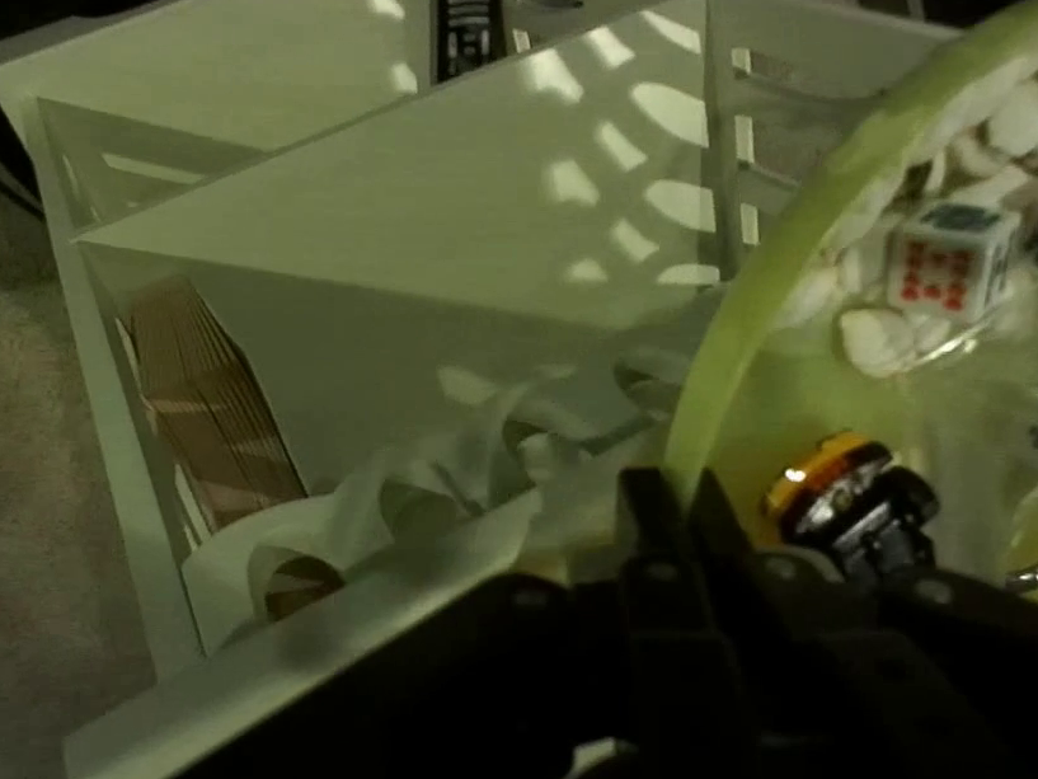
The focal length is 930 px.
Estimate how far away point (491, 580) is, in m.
0.124
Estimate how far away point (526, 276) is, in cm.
57.3
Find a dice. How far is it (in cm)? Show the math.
Position in the image: (950, 240)
Edge pixels: (940, 315), (960, 203)
Apparent span = √((960 - 940)² + (315 - 203)²) = 114 px
Real span ≈ 2.0 cm
Depth = focal length × real span / apparent span = 930 × 2.0 / 114 = 16.3 cm
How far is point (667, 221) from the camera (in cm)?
59.5
